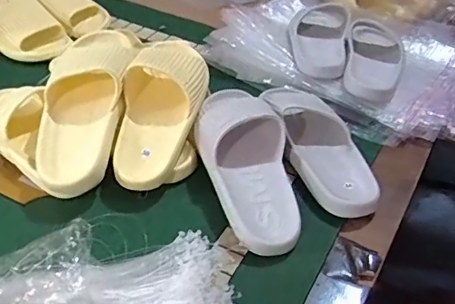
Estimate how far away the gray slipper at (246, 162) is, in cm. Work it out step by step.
Edges: (232, 89), (263, 256)
Actual span across the line of sight ≈ 21.6 cm
Apparent span = √((263 - 232)² + (256 - 89)²) = 170 px
Focal length ≈ 470 px
Depth = focal length · actual span / apparent span = 470 · 21.6 / 170 = 59.7 cm
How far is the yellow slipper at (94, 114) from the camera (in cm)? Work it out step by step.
Edges: (106, 29), (59, 198)
Actual span across the line of sight ≈ 23.3 cm
Apparent span = √((106 - 59)² + (198 - 29)²) = 175 px
Depth = focal length · actual span / apparent span = 470 · 23.3 / 175 = 62.6 cm
